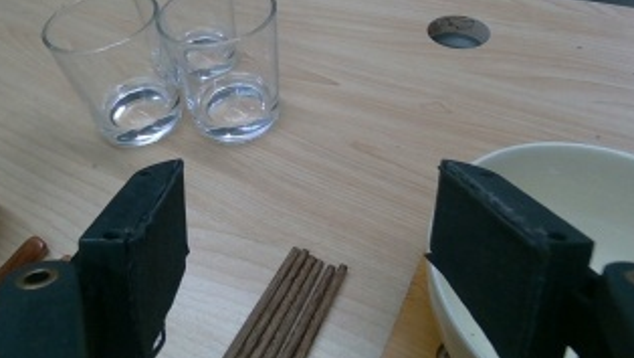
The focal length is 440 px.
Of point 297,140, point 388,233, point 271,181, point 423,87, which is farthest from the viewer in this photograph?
point 423,87

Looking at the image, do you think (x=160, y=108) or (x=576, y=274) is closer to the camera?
(x=576, y=274)

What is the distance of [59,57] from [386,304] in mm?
231

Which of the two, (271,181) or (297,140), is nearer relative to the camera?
(271,181)

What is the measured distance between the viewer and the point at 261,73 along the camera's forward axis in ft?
0.87

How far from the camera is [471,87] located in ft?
1.08

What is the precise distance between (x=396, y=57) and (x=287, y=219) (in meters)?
0.17

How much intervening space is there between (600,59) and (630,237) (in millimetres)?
195

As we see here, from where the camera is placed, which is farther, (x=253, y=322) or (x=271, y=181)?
(x=271, y=181)

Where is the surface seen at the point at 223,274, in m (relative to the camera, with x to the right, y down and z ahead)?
(-0.052, 0.052, 0.239)

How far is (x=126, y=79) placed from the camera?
26.0 cm

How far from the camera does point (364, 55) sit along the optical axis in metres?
0.36

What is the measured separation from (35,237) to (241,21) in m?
0.19

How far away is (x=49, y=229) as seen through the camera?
0.849 ft

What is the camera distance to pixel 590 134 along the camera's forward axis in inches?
11.70

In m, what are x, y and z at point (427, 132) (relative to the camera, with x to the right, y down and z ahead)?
(0.073, -0.031, 0.303)

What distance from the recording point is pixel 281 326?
217 mm

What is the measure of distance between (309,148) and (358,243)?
0.256ft

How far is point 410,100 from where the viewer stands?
323mm

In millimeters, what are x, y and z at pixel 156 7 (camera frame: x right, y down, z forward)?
(-100, -107, 259)

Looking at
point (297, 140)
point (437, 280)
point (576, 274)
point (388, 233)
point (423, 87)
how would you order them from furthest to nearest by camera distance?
1. point (423, 87)
2. point (297, 140)
3. point (388, 233)
4. point (437, 280)
5. point (576, 274)

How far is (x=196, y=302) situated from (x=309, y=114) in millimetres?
154

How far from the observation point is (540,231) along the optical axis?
0.240 feet
